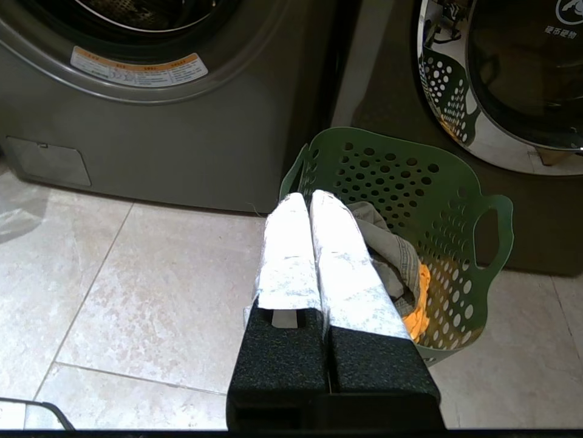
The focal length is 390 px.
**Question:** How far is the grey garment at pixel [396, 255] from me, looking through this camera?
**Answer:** around 65.9 centimetres

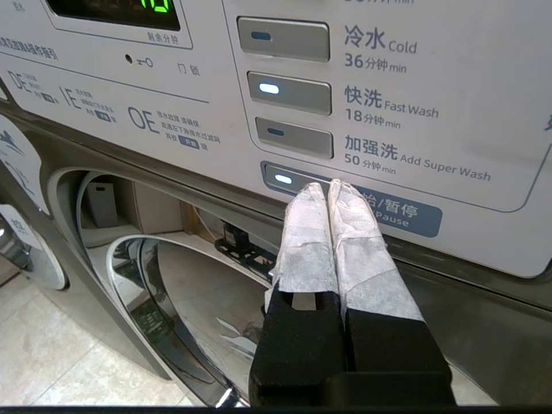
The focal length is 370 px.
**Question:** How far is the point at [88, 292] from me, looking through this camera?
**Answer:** around 75.0 centimetres

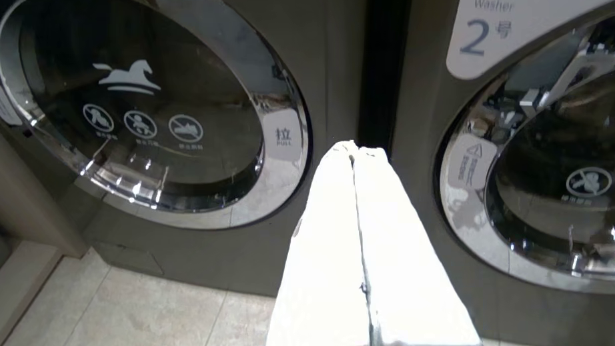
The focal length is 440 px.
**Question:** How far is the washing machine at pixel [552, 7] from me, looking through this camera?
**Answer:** around 42.4 centimetres

